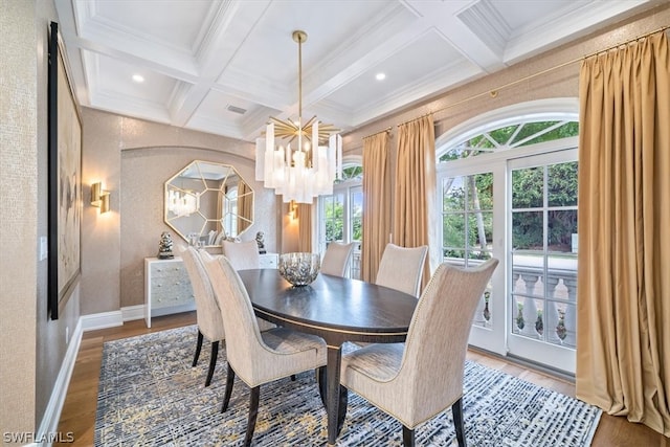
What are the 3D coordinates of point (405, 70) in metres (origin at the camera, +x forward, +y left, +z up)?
(3.00, -0.72, 1.55)

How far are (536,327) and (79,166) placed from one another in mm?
4729

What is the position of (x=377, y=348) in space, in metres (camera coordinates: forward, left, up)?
(1.78, -0.25, -0.75)

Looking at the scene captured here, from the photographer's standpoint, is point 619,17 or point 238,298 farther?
point 619,17

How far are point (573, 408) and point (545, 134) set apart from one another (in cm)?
214

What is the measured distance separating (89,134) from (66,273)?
2.26 metres

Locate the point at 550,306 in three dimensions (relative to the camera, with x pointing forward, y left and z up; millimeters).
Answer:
(2600, -1887, -725)

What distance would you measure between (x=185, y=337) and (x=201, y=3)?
3.10 m

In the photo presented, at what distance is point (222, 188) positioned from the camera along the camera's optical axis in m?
4.78

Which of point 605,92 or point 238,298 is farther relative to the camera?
point 605,92

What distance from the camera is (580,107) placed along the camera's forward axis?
2158mm

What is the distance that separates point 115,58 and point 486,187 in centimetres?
361

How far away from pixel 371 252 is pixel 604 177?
2.38 m

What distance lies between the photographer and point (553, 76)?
2359mm

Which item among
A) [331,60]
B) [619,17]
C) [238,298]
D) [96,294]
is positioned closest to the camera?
[238,298]

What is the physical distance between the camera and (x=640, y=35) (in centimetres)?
196

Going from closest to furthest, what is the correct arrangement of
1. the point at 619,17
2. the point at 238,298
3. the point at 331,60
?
the point at 238,298, the point at 619,17, the point at 331,60

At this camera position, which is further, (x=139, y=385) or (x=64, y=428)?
(x=139, y=385)

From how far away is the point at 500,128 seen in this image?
2.90m

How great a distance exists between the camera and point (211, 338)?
2.19m

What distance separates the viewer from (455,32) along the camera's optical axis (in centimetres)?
219

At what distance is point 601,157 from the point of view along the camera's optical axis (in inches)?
81.4

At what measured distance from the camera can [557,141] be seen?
249cm
